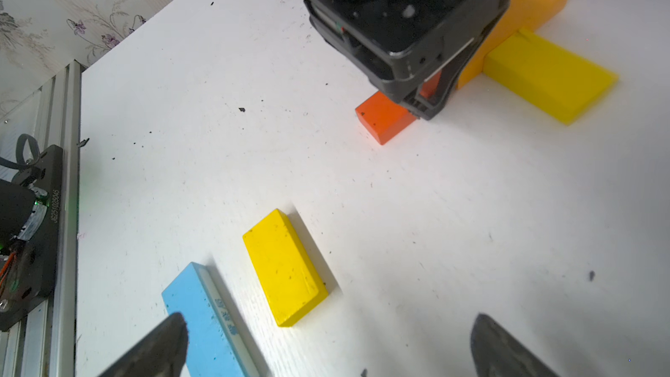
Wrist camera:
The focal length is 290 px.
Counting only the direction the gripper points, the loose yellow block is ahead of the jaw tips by 0.064 m.
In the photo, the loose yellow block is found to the left of the gripper.
